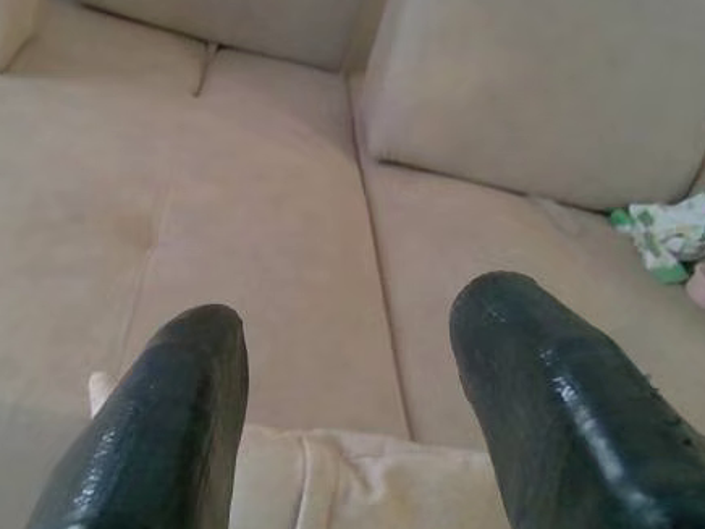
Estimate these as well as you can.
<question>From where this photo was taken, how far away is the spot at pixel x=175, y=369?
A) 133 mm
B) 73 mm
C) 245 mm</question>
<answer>B) 73 mm</answer>
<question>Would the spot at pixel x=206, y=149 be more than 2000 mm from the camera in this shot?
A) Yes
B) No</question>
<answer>B) No</answer>
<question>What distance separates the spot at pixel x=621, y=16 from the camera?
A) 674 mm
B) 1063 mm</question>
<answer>B) 1063 mm</answer>
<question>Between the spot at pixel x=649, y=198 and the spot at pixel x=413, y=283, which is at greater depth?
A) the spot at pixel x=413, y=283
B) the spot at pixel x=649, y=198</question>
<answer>B) the spot at pixel x=649, y=198</answer>
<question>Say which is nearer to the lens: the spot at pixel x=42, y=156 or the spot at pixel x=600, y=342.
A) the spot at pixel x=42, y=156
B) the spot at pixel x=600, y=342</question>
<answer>B) the spot at pixel x=600, y=342</answer>
